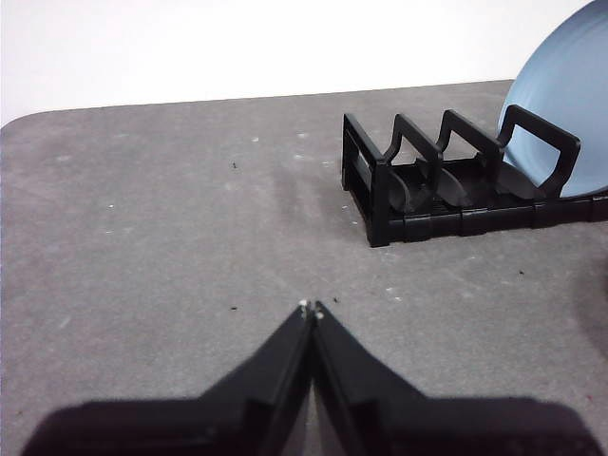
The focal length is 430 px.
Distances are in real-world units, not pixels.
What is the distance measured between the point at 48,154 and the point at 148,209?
228 mm

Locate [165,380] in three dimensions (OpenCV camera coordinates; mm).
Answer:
(-86, 90, 257)

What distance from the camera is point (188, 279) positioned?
33.5cm

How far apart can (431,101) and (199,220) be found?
1.583 ft

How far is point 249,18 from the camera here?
2.312 feet

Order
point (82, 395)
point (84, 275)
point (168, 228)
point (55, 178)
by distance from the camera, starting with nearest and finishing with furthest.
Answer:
point (82, 395)
point (84, 275)
point (168, 228)
point (55, 178)

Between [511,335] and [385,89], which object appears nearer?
[511,335]

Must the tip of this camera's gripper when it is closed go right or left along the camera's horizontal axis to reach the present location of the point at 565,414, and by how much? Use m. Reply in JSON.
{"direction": "right", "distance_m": 0.032}

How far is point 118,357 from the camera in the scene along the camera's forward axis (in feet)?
0.891

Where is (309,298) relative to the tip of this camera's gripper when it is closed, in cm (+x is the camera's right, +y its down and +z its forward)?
(-0.1, 2.5, 18.3)

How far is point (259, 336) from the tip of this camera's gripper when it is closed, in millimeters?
162

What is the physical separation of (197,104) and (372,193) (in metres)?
0.485

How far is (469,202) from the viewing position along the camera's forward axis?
385 millimetres

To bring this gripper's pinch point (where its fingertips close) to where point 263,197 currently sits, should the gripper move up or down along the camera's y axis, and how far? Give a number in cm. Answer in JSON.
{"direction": "up", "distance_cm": 6.0}

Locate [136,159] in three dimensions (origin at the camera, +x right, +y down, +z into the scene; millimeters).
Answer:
(-218, -87, 538)

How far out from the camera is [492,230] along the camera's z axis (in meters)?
0.385

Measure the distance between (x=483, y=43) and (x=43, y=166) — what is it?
73.8 centimetres

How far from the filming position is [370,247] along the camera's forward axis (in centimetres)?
36.9

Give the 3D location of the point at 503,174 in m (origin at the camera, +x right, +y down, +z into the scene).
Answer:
(0.190, -0.054, 0.430)

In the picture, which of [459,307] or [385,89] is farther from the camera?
[385,89]

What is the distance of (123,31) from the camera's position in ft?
2.250

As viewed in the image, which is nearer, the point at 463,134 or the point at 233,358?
the point at 233,358

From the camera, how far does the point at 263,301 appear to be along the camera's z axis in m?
0.313

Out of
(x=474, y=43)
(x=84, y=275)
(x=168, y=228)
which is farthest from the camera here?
(x=474, y=43)

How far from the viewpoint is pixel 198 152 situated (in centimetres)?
55.3

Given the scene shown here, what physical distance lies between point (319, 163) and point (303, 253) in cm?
18.4

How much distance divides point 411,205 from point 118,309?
247 mm
